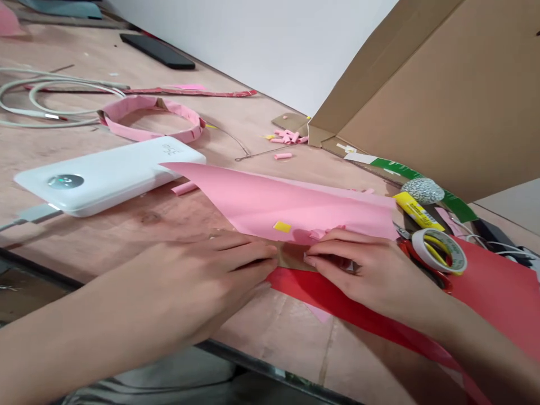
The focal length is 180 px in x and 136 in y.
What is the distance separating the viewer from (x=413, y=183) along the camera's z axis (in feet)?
1.154

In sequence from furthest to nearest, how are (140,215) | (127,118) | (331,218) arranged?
(127,118)
(331,218)
(140,215)

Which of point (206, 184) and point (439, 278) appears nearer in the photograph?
point (206, 184)

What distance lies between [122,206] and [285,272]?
0.201 meters

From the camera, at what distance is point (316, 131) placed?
40.2 cm

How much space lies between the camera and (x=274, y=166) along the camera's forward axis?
0.312 meters

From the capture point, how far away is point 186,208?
0.219 metres

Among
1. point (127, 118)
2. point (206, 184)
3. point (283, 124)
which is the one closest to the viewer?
point (206, 184)

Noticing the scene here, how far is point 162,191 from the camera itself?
22.4 cm

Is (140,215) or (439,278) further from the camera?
(439,278)

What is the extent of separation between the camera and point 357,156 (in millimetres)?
377

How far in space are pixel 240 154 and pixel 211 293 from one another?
0.263m

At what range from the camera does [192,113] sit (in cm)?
29.7

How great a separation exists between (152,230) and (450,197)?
0.607 meters

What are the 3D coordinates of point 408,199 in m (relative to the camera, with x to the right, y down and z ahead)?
(0.283, -0.008, 0.340)

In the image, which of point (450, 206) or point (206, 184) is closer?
point (206, 184)

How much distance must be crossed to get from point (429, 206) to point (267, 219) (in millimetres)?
425

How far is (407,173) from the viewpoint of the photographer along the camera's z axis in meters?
0.419

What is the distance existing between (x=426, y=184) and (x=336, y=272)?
1.092 ft

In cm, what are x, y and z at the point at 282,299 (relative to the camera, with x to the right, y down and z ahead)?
(1.4, 13.4, 18.6)

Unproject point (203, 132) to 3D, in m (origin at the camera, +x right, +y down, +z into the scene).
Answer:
(-0.111, -0.156, 0.310)

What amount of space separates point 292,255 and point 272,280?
0.042 meters

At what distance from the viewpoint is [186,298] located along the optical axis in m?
0.109
